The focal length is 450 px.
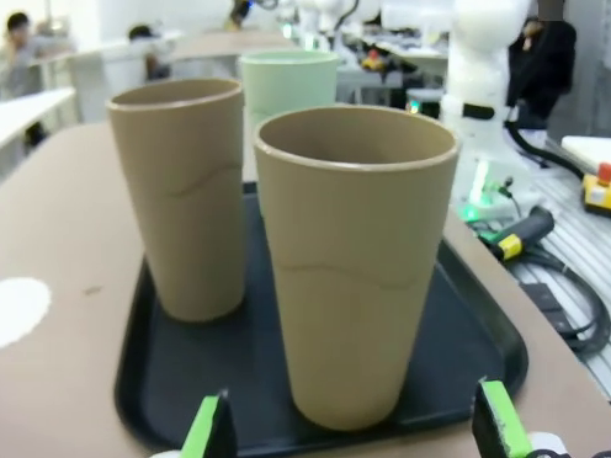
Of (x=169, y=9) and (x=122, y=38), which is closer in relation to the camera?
(x=122, y=38)

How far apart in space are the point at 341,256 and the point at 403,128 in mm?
80

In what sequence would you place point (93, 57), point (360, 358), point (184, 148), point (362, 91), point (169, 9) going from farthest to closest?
point (169, 9), point (93, 57), point (362, 91), point (184, 148), point (360, 358)

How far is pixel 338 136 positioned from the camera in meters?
0.22

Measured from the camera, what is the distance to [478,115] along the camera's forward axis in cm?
71.0

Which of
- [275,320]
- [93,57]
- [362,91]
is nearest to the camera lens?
[275,320]

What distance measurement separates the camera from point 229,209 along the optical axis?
28.6 centimetres

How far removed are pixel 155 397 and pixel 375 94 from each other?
2.25m

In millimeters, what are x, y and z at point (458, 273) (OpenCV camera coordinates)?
(124, 36, 349)

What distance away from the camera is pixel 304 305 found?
191 mm

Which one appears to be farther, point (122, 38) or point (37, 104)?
point (122, 38)

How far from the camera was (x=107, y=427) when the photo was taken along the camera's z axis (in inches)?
9.16

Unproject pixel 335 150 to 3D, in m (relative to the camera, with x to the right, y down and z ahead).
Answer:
(0.015, -0.039, 0.223)

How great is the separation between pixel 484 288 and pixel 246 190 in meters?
0.28

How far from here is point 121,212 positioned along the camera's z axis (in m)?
0.47

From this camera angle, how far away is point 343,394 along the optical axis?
21.4cm

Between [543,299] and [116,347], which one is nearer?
[116,347]

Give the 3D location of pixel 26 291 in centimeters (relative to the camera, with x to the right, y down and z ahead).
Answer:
(-25.0, 5.3, 34.7)

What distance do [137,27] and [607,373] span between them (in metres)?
3.04

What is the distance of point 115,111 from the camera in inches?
9.25

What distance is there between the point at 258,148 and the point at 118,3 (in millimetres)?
4127

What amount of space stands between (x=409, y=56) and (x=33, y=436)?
2.21 metres

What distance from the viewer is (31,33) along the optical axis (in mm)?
2561
